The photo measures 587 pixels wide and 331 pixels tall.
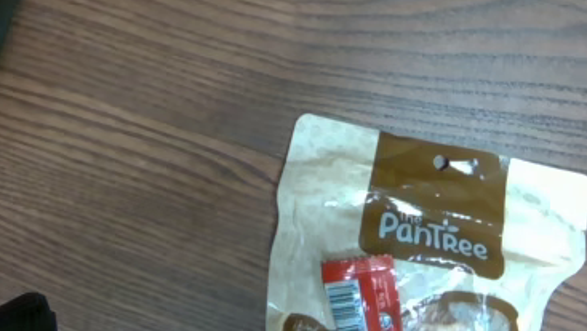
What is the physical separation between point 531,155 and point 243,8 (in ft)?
0.561

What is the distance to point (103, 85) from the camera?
28.1cm

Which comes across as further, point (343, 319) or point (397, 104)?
point (397, 104)

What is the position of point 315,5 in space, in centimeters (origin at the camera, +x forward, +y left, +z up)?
(27.3, -1.2, 8.5)

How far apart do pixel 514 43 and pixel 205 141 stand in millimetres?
171

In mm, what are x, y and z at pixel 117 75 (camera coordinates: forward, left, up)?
(280, 94, 48)

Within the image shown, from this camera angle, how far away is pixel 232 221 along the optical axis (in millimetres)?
277

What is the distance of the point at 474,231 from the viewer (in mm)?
251

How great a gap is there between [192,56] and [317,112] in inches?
2.87

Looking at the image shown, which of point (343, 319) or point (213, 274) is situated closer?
point (343, 319)

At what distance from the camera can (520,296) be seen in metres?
0.245

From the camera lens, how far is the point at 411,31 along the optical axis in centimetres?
27.0

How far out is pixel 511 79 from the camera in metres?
0.266

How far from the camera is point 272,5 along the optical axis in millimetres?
274

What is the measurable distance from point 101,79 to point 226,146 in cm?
7.6

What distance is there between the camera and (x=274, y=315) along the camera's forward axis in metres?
0.268

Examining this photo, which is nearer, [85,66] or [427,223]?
[427,223]

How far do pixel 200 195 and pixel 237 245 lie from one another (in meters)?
0.032

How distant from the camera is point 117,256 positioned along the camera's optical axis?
282 mm

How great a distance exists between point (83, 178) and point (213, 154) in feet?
0.231

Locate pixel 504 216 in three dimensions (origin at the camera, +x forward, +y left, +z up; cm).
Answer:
(25.5, -10.6, -2.6)
